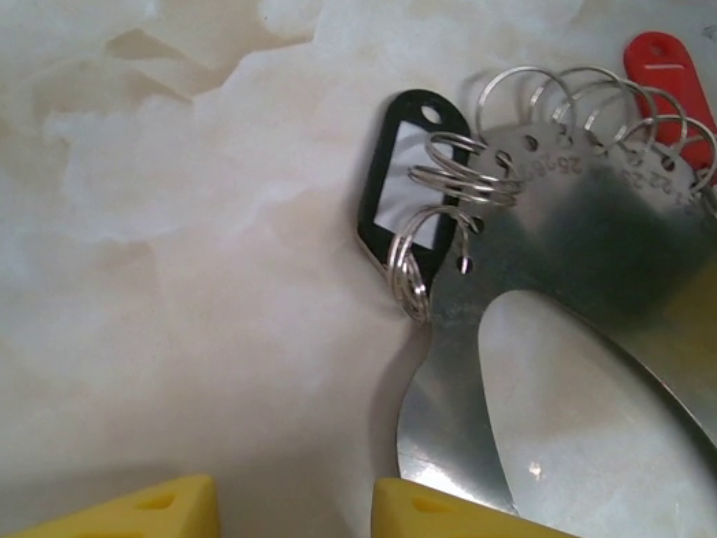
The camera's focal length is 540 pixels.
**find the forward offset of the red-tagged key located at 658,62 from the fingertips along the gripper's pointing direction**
0.097 meters.

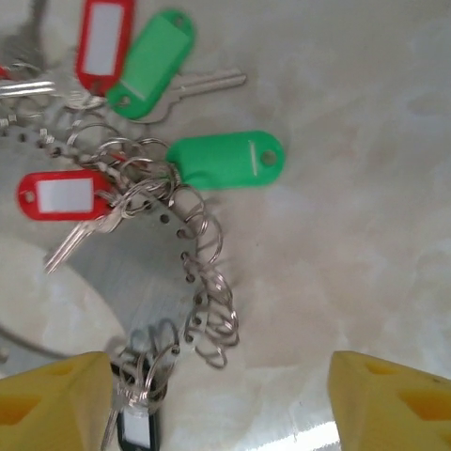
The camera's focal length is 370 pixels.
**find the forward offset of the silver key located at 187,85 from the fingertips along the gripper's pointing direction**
0.097 meters.

